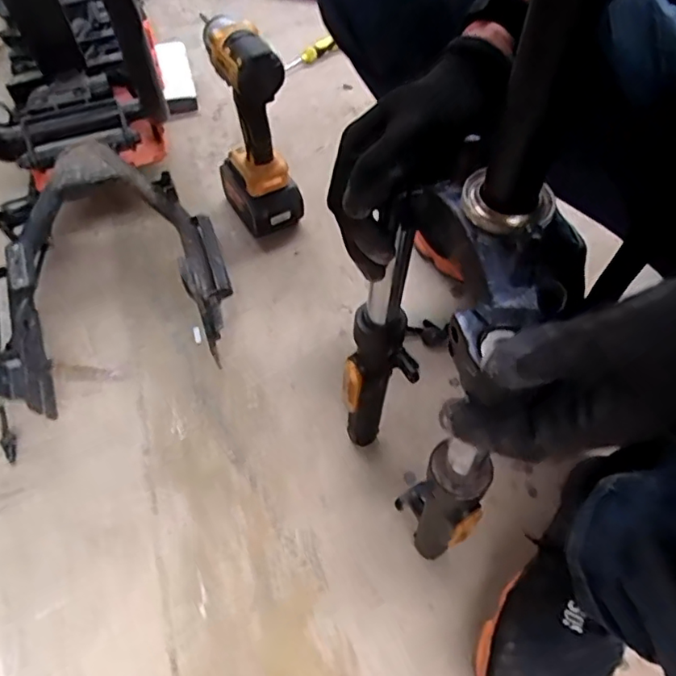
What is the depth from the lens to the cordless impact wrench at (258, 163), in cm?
73.3
